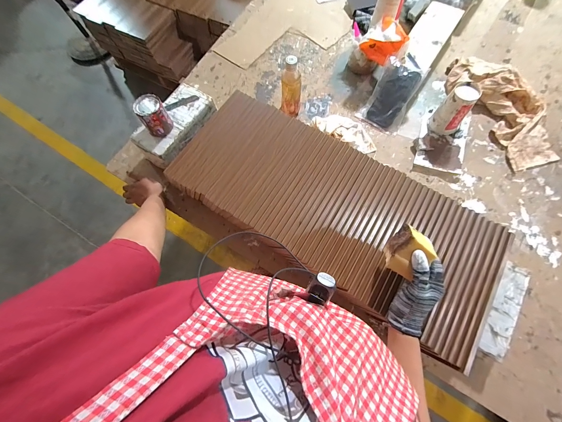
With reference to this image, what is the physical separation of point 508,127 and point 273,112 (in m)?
0.68

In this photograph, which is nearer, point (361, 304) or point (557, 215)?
point (361, 304)

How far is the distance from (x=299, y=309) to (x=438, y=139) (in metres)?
0.73

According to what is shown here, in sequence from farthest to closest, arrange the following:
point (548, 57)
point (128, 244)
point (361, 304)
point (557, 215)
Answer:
point (548, 57)
point (557, 215)
point (361, 304)
point (128, 244)

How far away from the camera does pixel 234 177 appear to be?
1.848 feet

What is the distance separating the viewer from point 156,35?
1.67m

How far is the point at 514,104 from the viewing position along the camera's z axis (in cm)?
73.0

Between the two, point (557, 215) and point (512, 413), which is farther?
point (557, 215)

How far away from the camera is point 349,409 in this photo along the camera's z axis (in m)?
0.19

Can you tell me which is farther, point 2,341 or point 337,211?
point 337,211

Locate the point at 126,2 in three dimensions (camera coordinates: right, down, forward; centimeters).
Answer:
(-115.5, -155.4, 181.8)

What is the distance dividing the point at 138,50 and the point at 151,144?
161.3 centimetres

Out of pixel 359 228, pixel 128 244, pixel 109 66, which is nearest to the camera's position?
pixel 128 244

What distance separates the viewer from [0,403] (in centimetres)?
13.0

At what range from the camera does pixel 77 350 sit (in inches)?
6.59

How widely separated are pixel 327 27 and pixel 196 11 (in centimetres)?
129.3

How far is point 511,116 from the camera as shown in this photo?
0.70 metres

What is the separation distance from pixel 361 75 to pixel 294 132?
42.7 centimetres

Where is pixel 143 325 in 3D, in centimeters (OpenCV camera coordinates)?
(-11.7, 9.7, 20.6)

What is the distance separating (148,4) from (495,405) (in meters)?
2.70

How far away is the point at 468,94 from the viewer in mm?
610

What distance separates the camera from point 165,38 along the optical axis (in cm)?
170.5

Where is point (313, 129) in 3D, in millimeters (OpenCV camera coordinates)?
(82, -208, 617)
